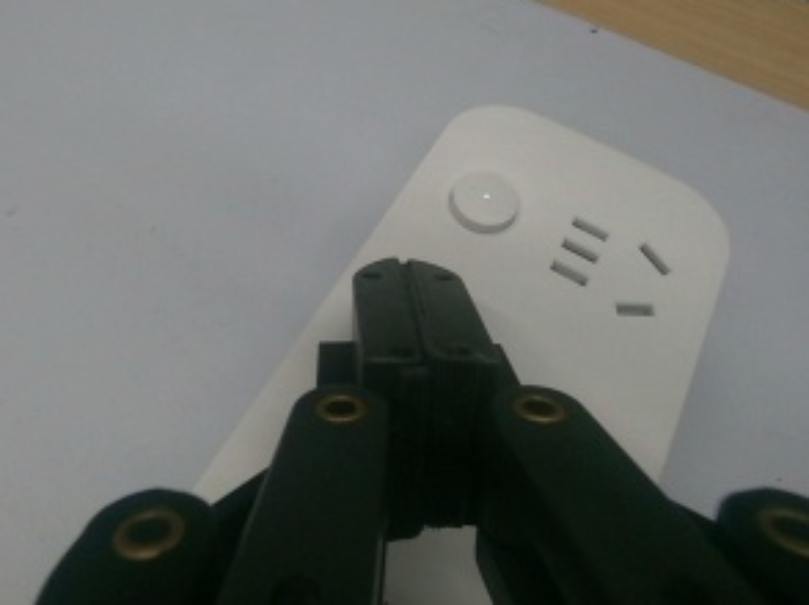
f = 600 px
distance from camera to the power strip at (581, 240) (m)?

0.126

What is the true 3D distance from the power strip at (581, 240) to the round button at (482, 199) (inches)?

0.9

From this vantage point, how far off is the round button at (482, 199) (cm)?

12.7

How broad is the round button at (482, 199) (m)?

0.015

